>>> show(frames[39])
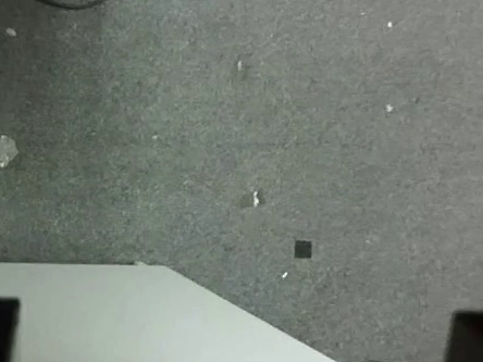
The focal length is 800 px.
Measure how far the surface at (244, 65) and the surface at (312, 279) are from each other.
0.40 meters
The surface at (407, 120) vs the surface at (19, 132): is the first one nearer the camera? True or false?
false
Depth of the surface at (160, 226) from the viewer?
1.35 meters
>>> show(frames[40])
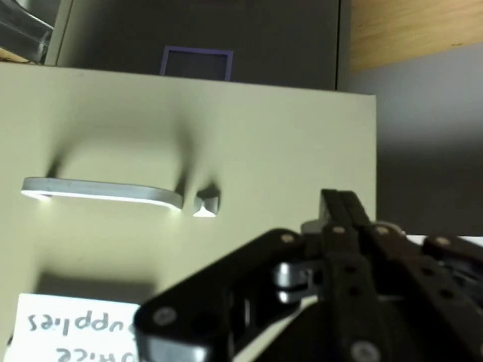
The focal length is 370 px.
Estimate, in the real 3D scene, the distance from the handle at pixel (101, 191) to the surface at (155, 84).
0.12 meters
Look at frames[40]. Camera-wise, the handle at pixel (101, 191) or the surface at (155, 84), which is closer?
the handle at pixel (101, 191)
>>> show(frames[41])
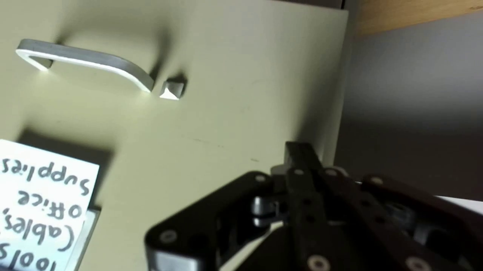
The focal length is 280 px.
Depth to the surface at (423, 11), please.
0.76 meters
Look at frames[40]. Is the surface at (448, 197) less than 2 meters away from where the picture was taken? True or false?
true
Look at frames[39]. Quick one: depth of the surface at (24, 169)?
1.25 meters
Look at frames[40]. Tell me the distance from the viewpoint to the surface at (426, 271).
0.09 meters
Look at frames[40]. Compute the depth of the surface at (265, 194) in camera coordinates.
0.31 meters
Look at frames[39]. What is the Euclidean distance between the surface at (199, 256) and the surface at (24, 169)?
0.34 meters
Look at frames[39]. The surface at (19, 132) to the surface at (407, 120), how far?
0.71 meters
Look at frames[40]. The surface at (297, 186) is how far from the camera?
0.31 meters
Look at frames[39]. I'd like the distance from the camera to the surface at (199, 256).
1.39 meters
